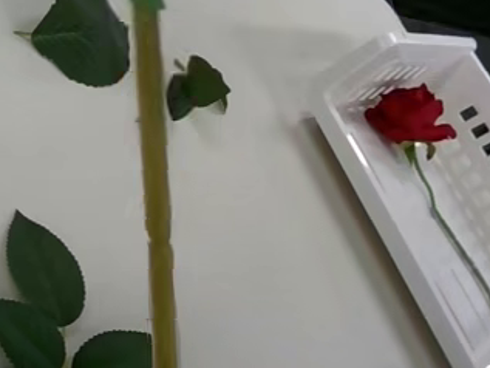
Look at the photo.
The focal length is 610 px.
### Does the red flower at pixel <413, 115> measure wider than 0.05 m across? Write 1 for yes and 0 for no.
1

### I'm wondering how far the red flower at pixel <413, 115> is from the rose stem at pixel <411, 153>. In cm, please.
6.7

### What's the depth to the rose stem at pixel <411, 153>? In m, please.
0.732

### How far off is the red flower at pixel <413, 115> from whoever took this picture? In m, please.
0.686

